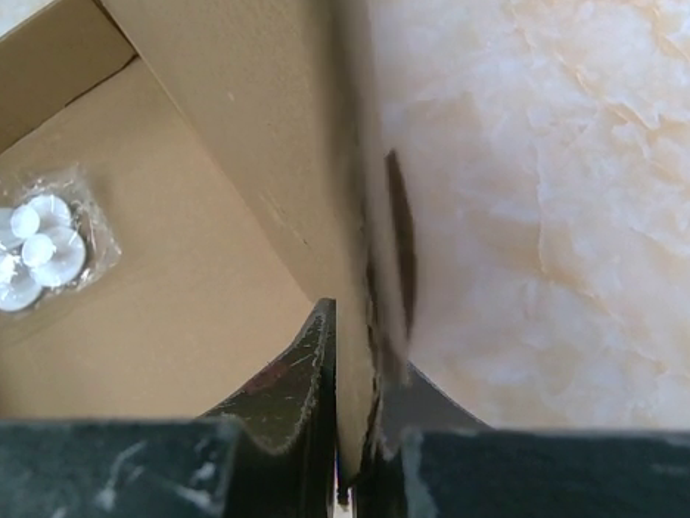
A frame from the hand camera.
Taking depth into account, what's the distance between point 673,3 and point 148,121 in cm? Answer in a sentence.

Point 148,121 lies at a distance from point 673,3 of about 31.5 centimetres.

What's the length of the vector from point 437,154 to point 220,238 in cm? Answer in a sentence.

The segment joining point 437,154 and point 220,238 has a length of 12.9 centimetres.

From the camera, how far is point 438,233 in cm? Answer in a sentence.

Along the camera's viewing axis, point 438,233 is 30.3 centimetres out.

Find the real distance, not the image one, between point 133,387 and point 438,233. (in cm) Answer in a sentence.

The distance of point 133,387 from point 438,233 is about 18.0 centimetres.

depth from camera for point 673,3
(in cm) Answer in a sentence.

The camera sees point 673,3 at a depth of 31.5 centimetres.

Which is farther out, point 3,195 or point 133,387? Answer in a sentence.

From the camera's viewpoint, the farther of point 3,195 and point 133,387 is point 3,195.

